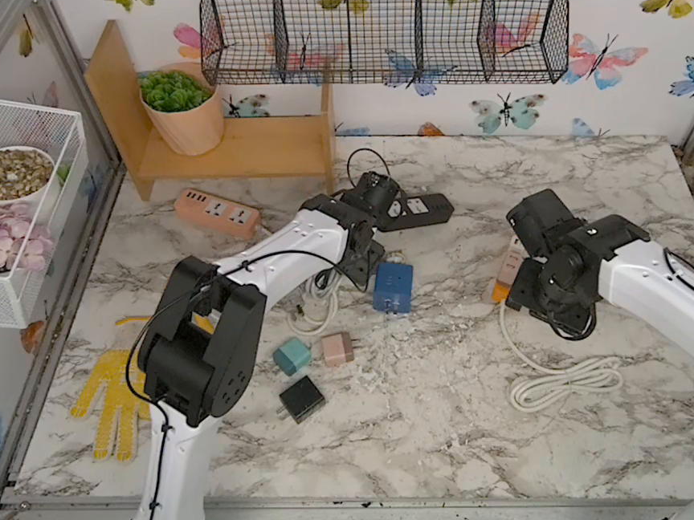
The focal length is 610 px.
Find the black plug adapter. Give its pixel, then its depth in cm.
(300, 398), 88.6 cm
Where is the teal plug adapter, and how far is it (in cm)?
(292, 355), 92.7 cm
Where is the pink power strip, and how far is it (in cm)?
(225, 213), 108.9 cm
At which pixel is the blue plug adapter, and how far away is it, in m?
(393, 286), 0.970 m
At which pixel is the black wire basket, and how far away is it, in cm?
(471, 14), 98.7 cm
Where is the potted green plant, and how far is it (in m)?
(184, 107), 1.034 m
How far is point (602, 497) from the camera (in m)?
0.821
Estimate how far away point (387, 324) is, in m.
0.984
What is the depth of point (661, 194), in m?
1.158
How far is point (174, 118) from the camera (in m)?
1.032
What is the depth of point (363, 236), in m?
0.742
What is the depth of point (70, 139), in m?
0.744
